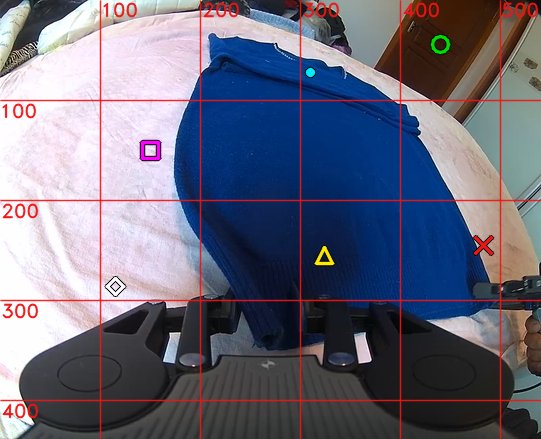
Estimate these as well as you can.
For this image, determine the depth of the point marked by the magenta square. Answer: 20.0 cm
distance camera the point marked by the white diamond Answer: 13.7 cm
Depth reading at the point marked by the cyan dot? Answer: 37.6 cm
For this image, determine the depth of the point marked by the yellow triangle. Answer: 18.1 cm
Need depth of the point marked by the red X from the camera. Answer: 28.7 cm
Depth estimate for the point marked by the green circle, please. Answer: 157.7 cm
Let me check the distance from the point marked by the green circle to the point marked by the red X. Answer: 263.5 cm
